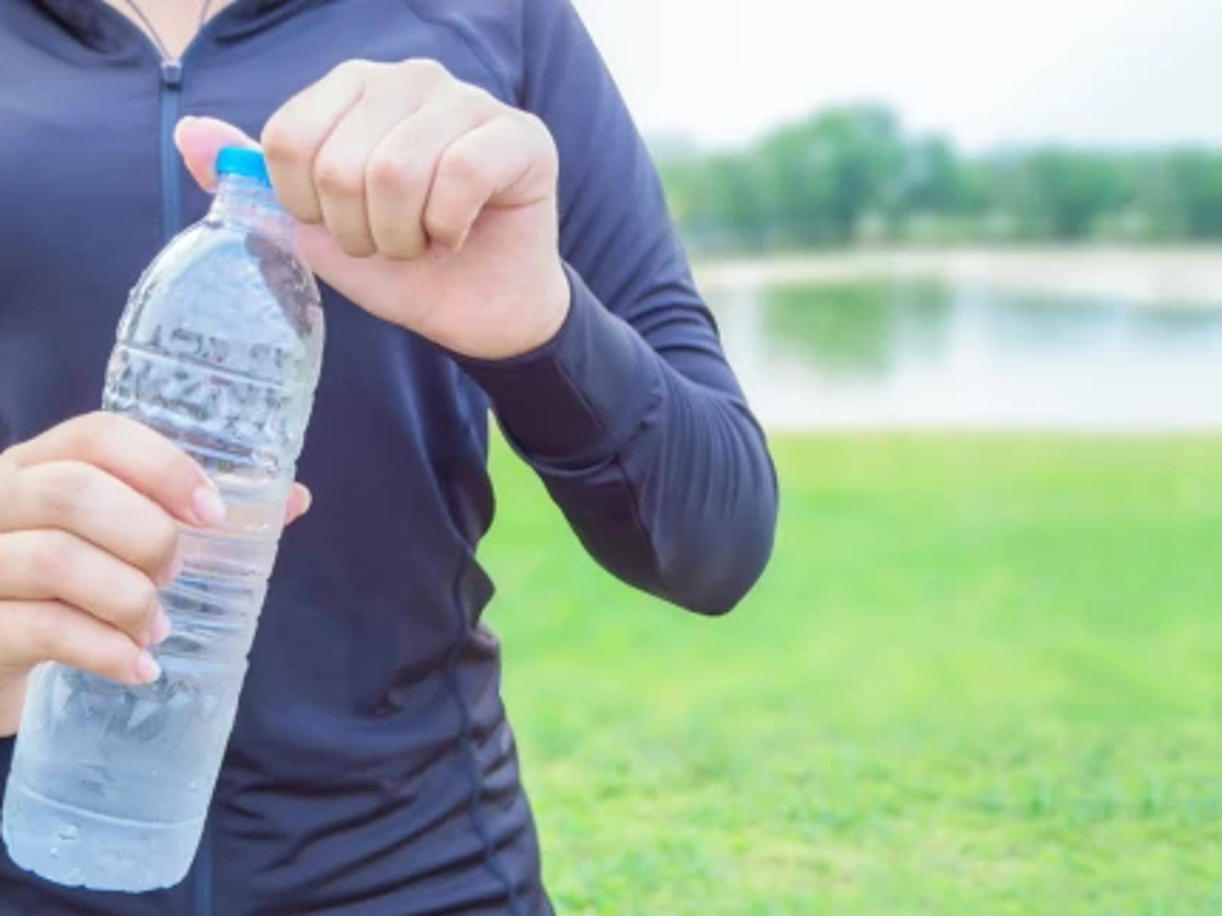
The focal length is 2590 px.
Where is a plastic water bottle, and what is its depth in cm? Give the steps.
Location: (248, 438)
Opposite edges: (100, 886), (259, 154)
Size in pixels = √((259 - 100)² + (886 - 154)²) = 749 px
True size ≈ 23.3 cm
Distance from the camera = focal length · true size / size in pixels = 2590 · 23.3 / 749 = 80.6 cm
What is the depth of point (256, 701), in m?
0.80
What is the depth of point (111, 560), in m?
0.67
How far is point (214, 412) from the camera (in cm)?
82.8
